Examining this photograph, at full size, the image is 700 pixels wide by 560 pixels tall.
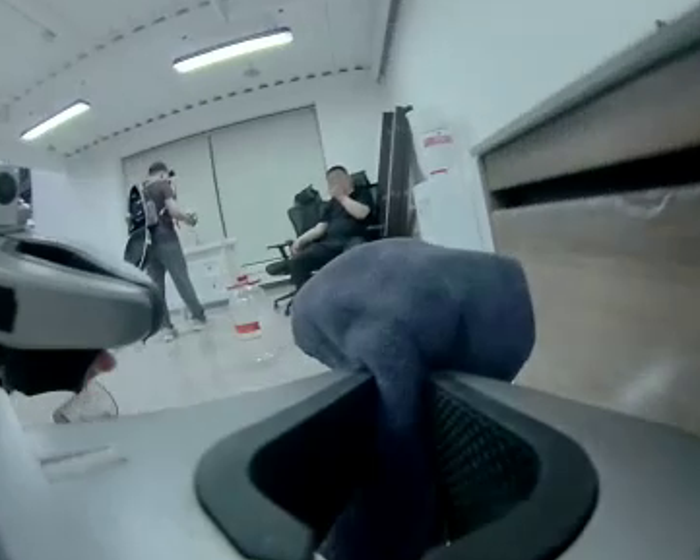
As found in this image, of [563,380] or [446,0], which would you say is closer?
[563,380]

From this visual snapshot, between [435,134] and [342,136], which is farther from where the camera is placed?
[342,136]

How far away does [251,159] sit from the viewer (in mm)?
3633

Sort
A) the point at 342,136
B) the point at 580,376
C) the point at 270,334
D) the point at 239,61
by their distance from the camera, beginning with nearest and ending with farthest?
the point at 580,376 → the point at 270,334 → the point at 239,61 → the point at 342,136

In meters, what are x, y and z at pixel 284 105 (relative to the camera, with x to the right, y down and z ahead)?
(-0.943, -2.236, 3.411)

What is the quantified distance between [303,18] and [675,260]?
3.183 m

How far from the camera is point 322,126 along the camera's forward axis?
345.0 cm

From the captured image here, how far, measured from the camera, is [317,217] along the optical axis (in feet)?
8.922

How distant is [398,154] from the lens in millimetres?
2407

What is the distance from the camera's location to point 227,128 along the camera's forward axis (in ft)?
11.527

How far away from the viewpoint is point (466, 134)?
56.35 inches

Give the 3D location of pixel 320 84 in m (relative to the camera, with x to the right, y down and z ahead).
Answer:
(-0.472, -2.524, 3.310)

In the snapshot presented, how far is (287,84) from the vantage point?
333.3cm

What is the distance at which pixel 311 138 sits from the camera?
11.664 ft

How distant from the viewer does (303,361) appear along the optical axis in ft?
5.202

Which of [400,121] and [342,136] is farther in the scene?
[342,136]

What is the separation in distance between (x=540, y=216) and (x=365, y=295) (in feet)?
0.851

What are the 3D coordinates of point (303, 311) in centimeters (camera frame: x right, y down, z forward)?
(-1.9, 1.3, 12.1)

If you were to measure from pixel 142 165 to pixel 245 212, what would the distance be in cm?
171.6

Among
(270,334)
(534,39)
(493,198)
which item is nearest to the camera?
(493,198)

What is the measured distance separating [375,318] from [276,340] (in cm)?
198.4

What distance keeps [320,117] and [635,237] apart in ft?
12.856

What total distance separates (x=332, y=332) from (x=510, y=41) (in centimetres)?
128.5
